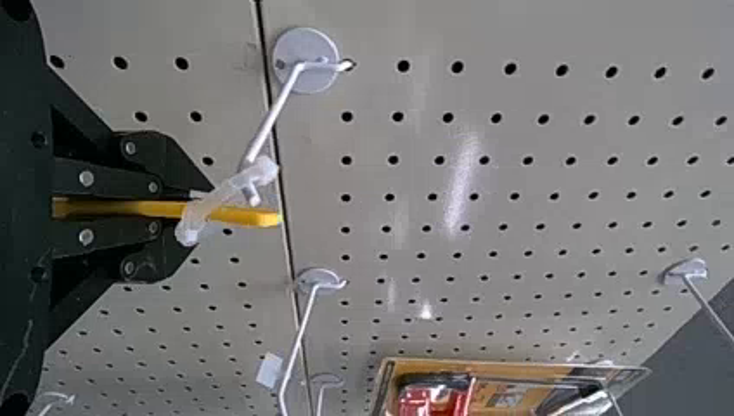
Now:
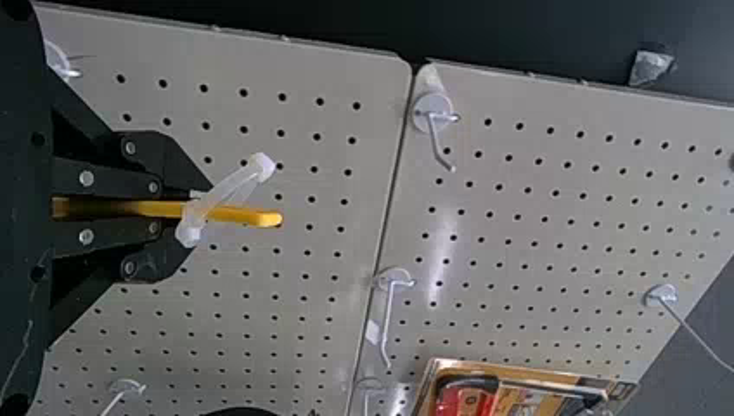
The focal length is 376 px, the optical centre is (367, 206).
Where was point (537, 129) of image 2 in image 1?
[489, 68]
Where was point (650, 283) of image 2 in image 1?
[671, 259]
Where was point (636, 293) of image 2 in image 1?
[650, 272]
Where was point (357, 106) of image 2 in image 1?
[189, 62]
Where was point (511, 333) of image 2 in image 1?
[486, 323]
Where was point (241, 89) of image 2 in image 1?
out of view
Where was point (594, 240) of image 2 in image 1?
[591, 215]
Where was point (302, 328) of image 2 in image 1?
[225, 334]
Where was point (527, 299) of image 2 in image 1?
[501, 288]
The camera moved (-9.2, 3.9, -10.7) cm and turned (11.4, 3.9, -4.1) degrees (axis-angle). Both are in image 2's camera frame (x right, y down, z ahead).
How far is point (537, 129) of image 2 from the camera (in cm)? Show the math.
In image 1: (489, 68)
Lens distortion: small
Without the rotation = (489, 68) rotated by (-11.4, -3.9, 4.1) degrees = (462, 157)
Disparity in x = 462 − 537 = -75 px
Pixels from centre = 462 − 367 = 95 px
Depth = (focal length × move right − pixels from centre × move ahead) ÷ disparity = (376 × (-9.2) − 95 × (-10.7)) ÷ (-75) = (-3459.2 − (-1016.5)) ÷ (-75) = -2442.7 ÷ (-75) = 32.6 cm
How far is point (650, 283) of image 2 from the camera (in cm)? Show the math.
In image 1: (671, 259)
Lens distortion: small
Without the rotation = (671, 259) rotated by (-11.4, -3.9, 4.1) degrees = (638, 355)
Disparity in y = 355 − 283 = 72 px
Pixels from centre = 355 − 206 = 149 px
Depth = (focal length × move down − pixels from centre × move ahead) ÷ disparity = (376 × 3.9 − 149 × (-10.7)) ÷ 72 = (1466.4 − (-1594.3)) ÷ 72 = 3060.7 ÷ 72 = 42.5 cm
